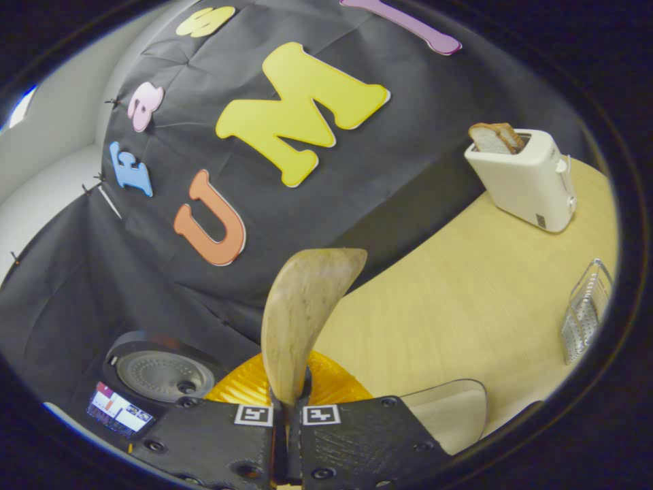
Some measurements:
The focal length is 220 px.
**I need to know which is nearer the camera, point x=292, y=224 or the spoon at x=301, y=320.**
the spoon at x=301, y=320

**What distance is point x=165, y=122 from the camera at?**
roughly 47.9 cm

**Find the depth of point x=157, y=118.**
roughly 46.9 cm

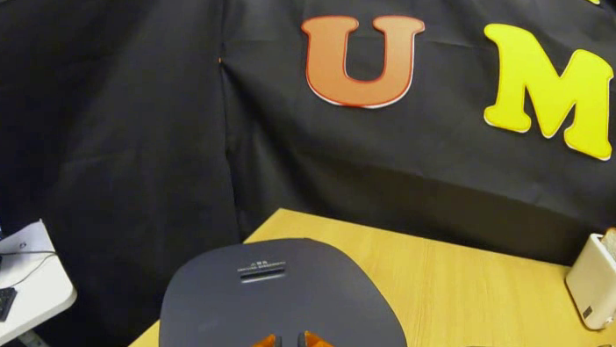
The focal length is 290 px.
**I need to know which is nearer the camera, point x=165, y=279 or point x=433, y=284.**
point x=433, y=284

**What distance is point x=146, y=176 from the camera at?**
roughly 73.2 cm

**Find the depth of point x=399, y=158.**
roughly 60.8 cm

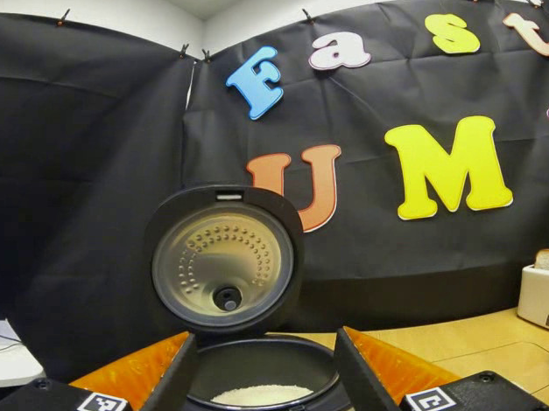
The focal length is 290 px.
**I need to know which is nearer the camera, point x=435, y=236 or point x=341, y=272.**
point x=435, y=236

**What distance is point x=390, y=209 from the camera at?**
roughly 67.2 cm

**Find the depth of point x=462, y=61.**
roughly 57.6 cm

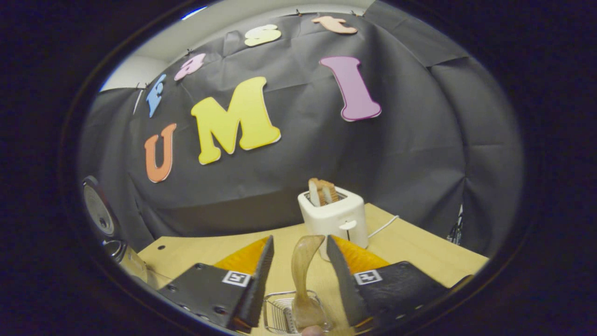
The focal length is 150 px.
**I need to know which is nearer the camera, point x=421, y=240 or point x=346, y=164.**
point x=421, y=240

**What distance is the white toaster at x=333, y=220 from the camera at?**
roughly 30.0 cm

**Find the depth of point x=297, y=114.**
roughly 48.7 cm

